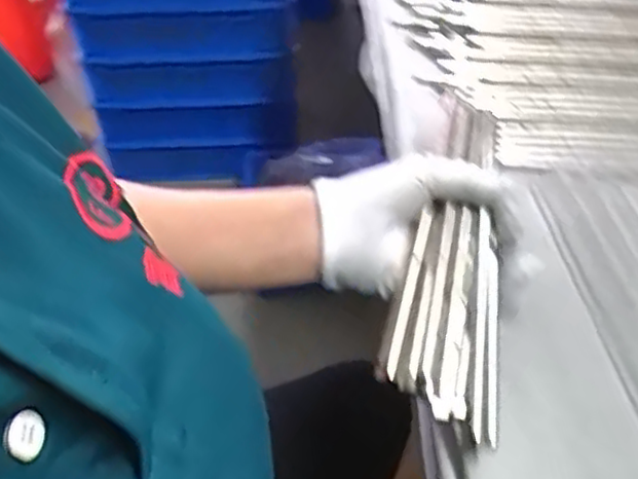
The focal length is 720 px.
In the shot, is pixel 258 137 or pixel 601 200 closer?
pixel 601 200

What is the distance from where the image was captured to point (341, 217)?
0.405 meters

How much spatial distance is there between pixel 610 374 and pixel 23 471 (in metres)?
0.320

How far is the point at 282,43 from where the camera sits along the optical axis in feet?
4.522

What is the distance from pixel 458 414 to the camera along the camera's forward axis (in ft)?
1.232

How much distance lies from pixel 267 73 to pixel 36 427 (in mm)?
1275

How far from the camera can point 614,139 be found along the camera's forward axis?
1.762 ft

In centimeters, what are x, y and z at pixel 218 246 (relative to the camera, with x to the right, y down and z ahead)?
(-5.8, 0.4, 41.6)

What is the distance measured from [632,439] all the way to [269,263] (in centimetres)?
21.7

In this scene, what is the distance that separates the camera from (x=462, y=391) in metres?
0.380

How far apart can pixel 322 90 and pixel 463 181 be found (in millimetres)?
1719

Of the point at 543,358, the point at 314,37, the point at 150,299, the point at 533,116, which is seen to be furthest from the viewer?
the point at 314,37

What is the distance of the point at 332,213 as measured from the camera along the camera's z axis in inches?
16.06

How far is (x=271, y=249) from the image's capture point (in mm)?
413

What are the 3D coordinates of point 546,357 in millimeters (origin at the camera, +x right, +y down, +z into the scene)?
(128, 66, 401)

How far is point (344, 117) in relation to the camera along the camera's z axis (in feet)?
6.850

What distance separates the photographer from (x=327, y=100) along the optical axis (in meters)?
2.115

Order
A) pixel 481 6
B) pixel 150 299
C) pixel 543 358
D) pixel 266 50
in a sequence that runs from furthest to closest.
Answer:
pixel 266 50, pixel 481 6, pixel 543 358, pixel 150 299

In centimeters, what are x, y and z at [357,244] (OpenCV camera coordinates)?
(2.2, 0.3, 40.9)

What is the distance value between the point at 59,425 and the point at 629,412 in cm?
30.4

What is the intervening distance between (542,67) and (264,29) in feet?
2.810

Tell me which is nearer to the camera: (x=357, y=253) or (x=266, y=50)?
(x=357, y=253)

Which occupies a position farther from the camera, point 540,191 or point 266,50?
point 266,50
